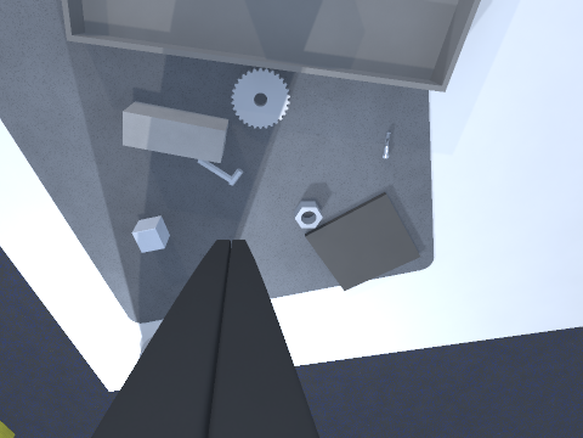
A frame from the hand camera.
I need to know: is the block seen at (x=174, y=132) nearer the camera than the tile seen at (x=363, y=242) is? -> yes
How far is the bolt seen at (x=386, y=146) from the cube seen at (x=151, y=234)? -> around 10.1 inches
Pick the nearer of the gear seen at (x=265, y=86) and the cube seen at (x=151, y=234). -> the gear
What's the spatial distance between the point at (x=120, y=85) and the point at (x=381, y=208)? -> around 11.3 inches
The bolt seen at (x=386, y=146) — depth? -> around 14.2 inches
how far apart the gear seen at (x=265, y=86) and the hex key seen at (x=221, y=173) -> around 3.7 inches
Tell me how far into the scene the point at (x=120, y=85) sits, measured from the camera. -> around 12.4 inches
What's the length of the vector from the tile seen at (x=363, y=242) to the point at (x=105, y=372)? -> around 17.2 inches
